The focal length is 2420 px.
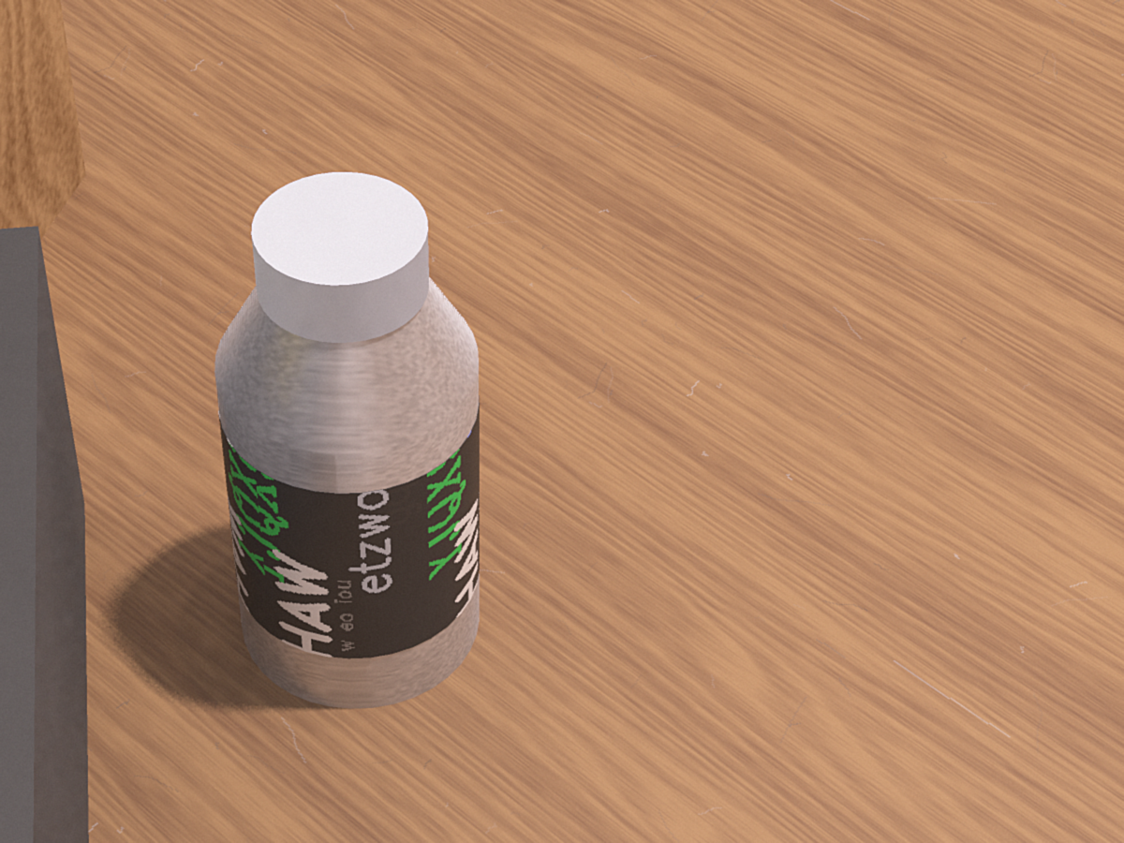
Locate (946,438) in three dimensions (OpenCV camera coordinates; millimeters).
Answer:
(83, 4, 523)

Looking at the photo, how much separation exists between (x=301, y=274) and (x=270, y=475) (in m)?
0.04

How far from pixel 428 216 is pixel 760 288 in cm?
8.1

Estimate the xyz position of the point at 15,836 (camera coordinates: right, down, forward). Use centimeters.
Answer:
(-7.9, 6.0, 35.1)

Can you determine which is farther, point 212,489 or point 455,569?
point 212,489

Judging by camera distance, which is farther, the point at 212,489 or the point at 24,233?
the point at 212,489

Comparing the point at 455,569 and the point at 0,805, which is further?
the point at 455,569

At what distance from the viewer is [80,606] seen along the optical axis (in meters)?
0.47

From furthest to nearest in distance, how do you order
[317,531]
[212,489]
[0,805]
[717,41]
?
1. [717,41]
2. [212,489]
3. [317,531]
4. [0,805]

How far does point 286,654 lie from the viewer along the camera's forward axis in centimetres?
46.1

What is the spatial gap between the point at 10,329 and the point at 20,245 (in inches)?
0.90

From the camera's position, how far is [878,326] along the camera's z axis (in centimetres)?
54.8

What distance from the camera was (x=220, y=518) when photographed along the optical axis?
0.50m

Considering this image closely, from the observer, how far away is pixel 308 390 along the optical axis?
0.41m

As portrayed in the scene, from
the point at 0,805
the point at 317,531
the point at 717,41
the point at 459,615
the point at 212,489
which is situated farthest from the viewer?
the point at 717,41

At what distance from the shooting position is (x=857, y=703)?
470 millimetres

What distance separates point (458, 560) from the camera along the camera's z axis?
0.45m

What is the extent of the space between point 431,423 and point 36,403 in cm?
6.8

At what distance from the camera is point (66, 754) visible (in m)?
0.41

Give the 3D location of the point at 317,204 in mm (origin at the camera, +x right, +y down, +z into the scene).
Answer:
(-42, -37, 417)

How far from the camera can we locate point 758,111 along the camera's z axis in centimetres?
60.5

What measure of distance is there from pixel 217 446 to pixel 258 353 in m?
0.10

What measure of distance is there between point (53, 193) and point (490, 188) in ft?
0.34
